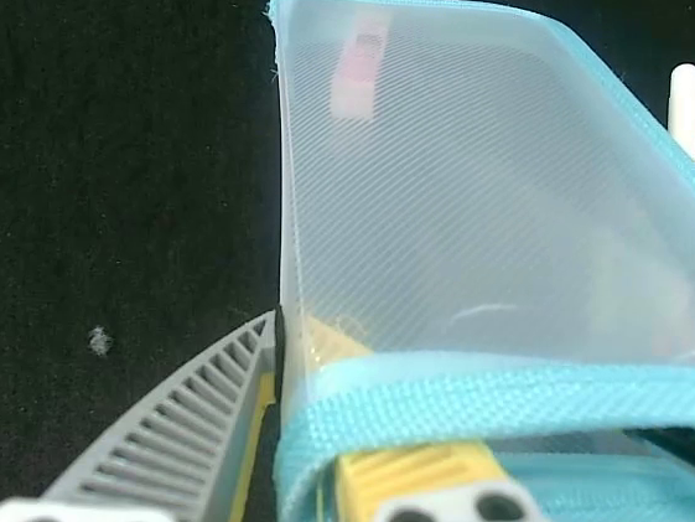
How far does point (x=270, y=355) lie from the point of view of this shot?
~11.8 cm.
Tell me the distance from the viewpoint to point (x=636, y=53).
~26.7 cm.
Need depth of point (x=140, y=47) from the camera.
~24.6 cm.
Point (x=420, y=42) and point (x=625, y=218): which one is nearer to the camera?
Point (x=625, y=218).
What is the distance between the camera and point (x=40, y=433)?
~23.7 cm.
